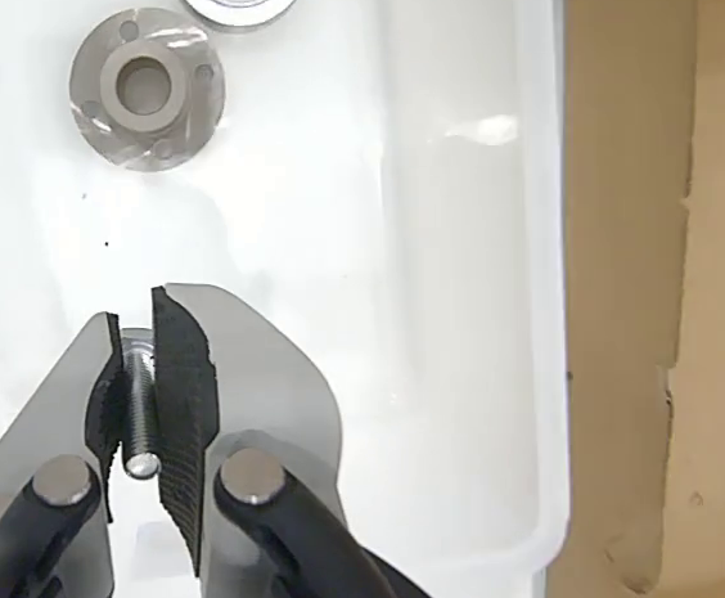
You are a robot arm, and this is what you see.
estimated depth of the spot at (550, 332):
16.9 centimeters
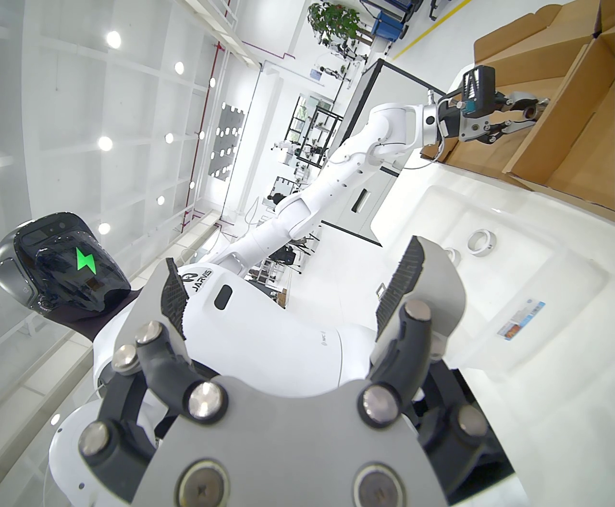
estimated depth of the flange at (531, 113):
35.5 centimeters
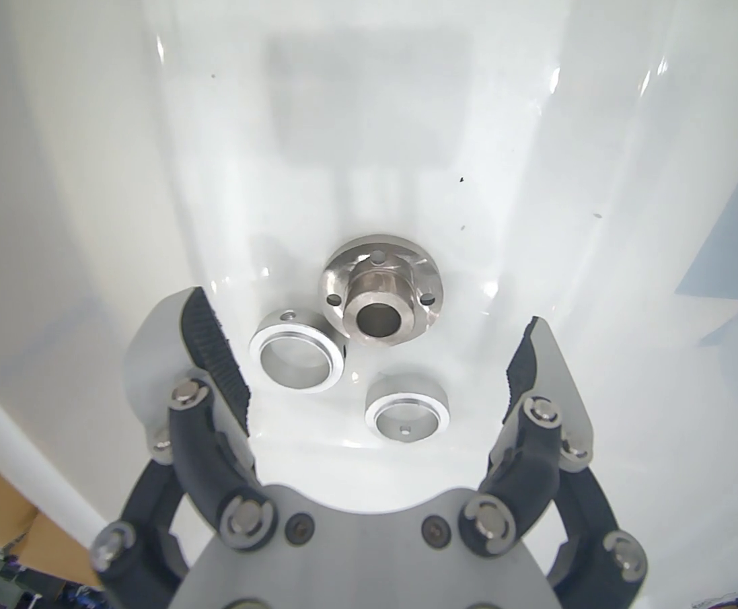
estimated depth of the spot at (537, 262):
14.0 centimeters
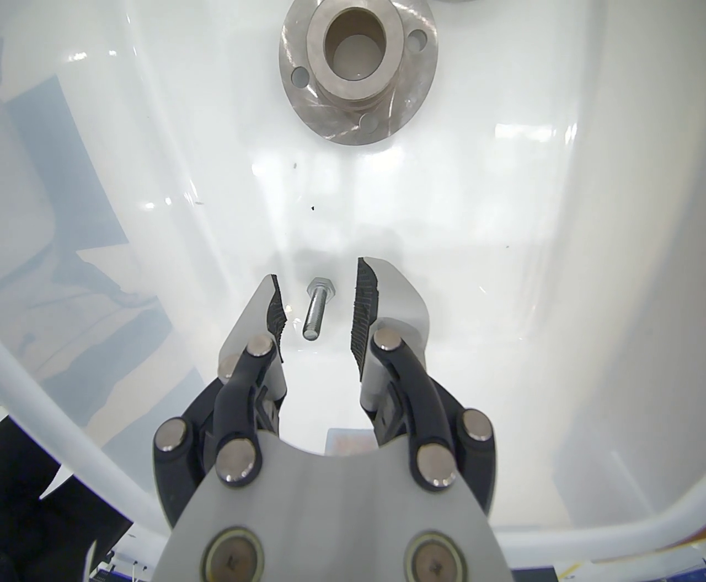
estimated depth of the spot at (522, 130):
10.1 centimeters
